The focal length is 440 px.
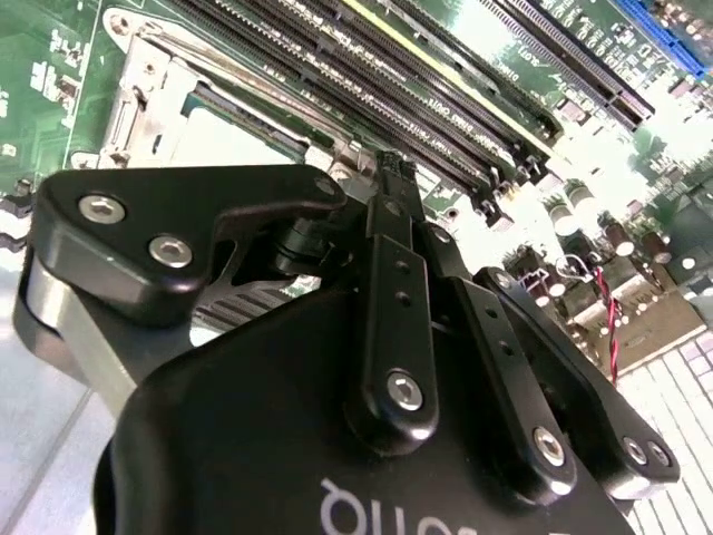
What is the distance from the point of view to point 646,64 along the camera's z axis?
0.13 m

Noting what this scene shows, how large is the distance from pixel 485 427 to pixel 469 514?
0.02 metres

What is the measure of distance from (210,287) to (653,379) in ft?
0.52

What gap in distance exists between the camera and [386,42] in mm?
129

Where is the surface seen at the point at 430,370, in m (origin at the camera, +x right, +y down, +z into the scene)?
(0.013, 0.018, 0.075)

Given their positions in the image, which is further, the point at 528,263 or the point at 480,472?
the point at 528,263

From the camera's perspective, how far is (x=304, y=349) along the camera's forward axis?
0.250 feet

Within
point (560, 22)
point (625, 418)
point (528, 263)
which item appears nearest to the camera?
point (625, 418)

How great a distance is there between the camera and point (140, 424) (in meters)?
0.06

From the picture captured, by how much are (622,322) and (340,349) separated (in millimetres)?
150

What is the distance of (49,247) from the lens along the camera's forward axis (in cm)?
7.0

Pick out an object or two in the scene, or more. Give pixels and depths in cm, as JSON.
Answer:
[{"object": "cpu", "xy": [223, 138], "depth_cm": 14.6}, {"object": "cover", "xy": [145, 99], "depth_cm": 14.0}]

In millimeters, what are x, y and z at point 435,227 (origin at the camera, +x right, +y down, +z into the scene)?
(24, -11, 134)

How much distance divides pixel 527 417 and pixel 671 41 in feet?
0.37

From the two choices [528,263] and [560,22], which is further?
[528,263]

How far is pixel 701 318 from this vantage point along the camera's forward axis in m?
0.15

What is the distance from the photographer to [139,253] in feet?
0.23

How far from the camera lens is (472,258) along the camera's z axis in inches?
7.19
